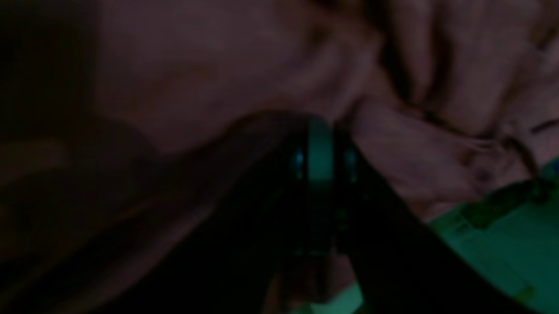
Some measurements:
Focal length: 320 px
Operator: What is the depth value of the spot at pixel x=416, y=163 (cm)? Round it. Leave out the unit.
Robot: 14
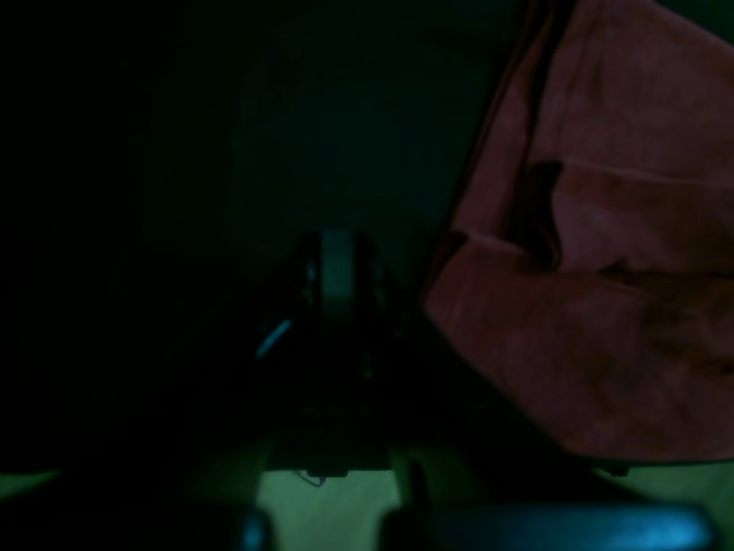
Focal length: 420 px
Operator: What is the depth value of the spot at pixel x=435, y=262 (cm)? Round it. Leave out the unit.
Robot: 19
